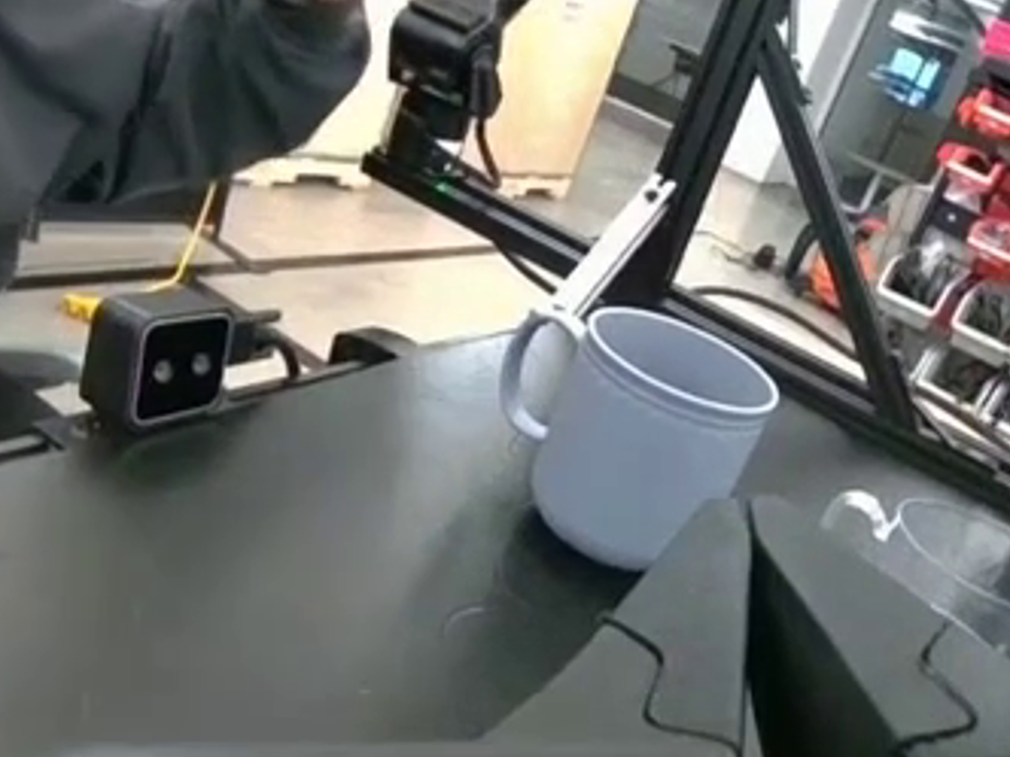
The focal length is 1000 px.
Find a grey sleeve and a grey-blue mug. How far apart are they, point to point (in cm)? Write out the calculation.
Grey sleeve: at (174, 86), depth ≈ 55.3 cm
Grey-blue mug: at (661, 408), depth ≈ 38.3 cm
Offset in the image plane ≈ 32.0 cm
Depth offset = 55.3 - 38.3 = 17.0 cm
Total distance = √(offset in the image plane² + depth offset²) = √(32.0² + 17.0²) = 36.2 cm
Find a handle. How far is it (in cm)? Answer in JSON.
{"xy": [549, 317], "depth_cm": 44.4}
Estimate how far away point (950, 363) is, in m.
2.187
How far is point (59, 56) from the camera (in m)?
0.508
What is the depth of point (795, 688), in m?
0.078
